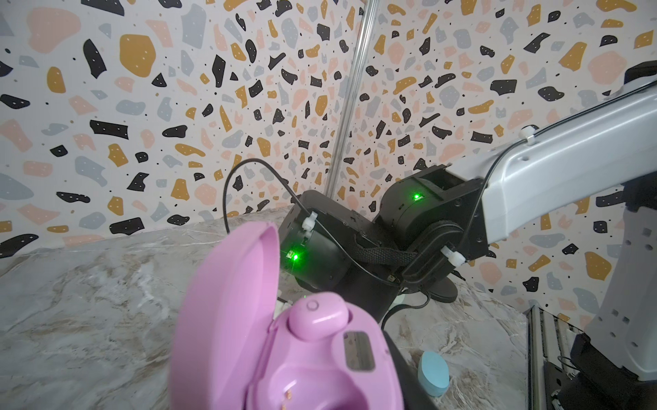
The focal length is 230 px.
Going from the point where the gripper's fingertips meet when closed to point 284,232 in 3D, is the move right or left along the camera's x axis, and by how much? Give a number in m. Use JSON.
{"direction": "left", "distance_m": 0.032}

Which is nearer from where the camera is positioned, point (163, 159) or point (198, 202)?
point (163, 159)

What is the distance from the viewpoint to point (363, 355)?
66 mm

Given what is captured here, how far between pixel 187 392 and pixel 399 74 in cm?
88.4

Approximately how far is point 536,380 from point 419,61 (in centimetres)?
78.2

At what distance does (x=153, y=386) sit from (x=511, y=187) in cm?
41.0

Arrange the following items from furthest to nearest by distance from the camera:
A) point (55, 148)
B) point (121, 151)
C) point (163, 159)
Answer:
point (163, 159)
point (121, 151)
point (55, 148)

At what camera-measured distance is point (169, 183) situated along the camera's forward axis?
53.7 cm

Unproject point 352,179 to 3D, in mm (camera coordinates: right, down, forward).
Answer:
(116, -138, 928)

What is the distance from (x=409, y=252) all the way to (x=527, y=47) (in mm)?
705

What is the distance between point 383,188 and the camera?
0.851m

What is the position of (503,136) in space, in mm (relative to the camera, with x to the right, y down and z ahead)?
(478, -201, 609)

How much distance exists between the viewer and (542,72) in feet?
1.796

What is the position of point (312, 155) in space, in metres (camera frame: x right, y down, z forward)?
(-0.044, -0.209, 0.845)

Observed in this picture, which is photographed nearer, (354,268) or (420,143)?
(354,268)

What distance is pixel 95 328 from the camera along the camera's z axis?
311 millimetres

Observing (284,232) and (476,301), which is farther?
(476,301)

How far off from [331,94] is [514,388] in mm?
833

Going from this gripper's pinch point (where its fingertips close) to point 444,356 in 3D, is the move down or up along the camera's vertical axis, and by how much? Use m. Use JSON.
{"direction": "down", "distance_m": 0.181}

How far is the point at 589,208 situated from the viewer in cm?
53.2

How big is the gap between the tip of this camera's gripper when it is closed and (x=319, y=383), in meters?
0.033

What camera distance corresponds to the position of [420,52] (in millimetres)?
699

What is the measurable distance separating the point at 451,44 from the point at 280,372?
85.2 centimetres

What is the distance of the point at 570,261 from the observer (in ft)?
1.849

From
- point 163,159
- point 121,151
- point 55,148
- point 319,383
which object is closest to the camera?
point 319,383

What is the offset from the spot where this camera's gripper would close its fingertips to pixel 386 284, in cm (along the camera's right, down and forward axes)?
(5.4, 0.3, 10.2)

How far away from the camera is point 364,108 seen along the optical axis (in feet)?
2.765
